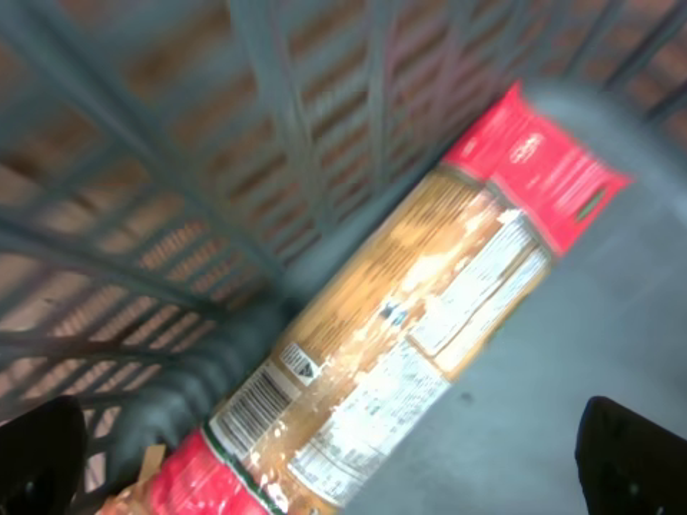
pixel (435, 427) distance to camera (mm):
251
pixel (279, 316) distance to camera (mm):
259
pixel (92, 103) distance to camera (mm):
90
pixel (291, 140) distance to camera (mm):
150
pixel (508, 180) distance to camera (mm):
227
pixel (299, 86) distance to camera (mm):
129
